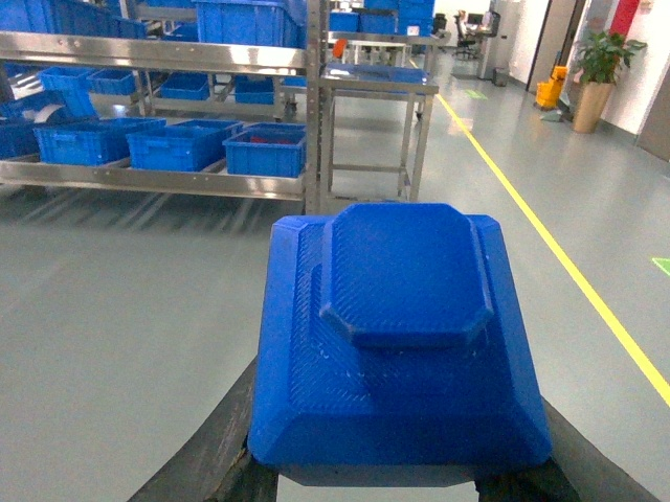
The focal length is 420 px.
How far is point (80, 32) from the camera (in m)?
1.797
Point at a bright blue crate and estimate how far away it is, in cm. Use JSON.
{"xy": [226, 21], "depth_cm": 163.0}
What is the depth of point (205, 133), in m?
2.301
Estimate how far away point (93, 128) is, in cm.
227.3
